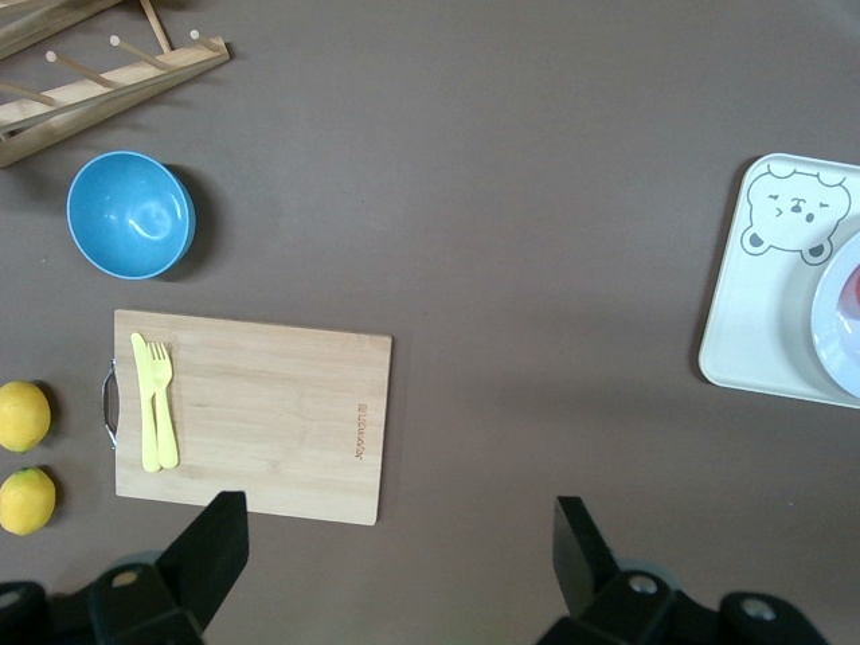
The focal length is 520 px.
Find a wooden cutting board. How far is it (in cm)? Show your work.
Pixel: (278, 406)
Edges: (120, 404), (384, 430)
Span in pixels = √((384 − 120)² + (430 − 404)²) = 265 px
Physical span ≈ 32.5 cm
Distance = focal length × physical span / span in pixels = 520 × 32.5 / 265 = 63.8 cm
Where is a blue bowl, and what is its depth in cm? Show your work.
Pixel: (129, 211)
Edges: (87, 257), (170, 174)
Span in pixels = √((170 − 87)² + (257 − 174)²) = 117 px
Physical span ≈ 13.0 cm
Distance = focal length × physical span / span in pixels = 520 × 13.0 / 117 = 57.8 cm
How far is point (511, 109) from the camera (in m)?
0.58
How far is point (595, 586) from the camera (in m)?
0.11
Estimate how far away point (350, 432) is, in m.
0.63
